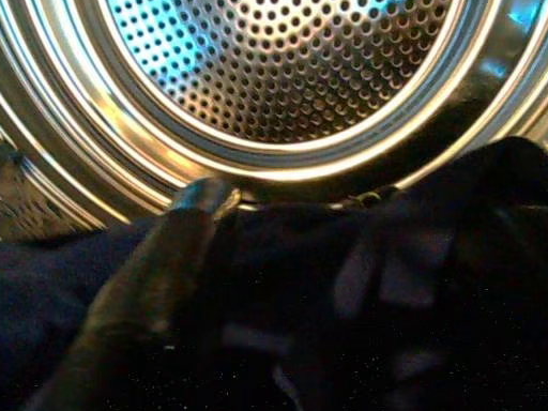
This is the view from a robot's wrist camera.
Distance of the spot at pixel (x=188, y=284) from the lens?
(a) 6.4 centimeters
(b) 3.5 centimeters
a
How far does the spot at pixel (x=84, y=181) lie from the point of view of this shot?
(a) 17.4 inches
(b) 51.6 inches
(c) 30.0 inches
a
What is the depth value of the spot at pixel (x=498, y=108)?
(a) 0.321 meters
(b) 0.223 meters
a
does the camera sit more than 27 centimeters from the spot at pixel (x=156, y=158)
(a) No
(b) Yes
b
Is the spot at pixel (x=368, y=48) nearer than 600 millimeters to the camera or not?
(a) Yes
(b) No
a
